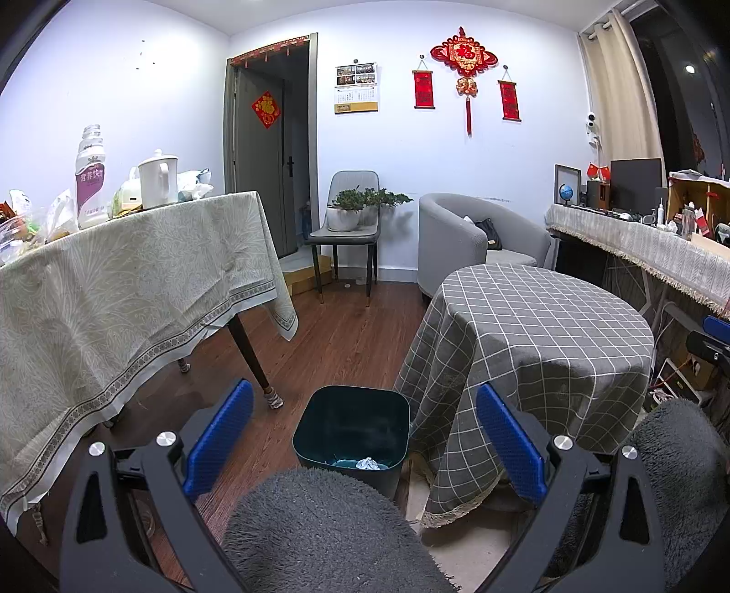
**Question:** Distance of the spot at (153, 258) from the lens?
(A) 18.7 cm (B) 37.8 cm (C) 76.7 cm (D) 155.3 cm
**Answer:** B

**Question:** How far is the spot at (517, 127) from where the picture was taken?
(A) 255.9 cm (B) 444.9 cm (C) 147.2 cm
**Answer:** C

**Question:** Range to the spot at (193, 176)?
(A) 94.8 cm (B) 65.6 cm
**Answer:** B

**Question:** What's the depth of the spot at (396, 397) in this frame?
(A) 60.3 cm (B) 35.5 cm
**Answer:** A

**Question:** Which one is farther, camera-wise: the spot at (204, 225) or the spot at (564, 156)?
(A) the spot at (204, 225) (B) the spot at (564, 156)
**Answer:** B

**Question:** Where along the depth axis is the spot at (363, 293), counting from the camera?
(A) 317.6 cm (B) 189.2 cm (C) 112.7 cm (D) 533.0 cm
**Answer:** B

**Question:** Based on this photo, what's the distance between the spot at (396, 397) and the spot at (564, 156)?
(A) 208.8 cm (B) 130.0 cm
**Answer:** A

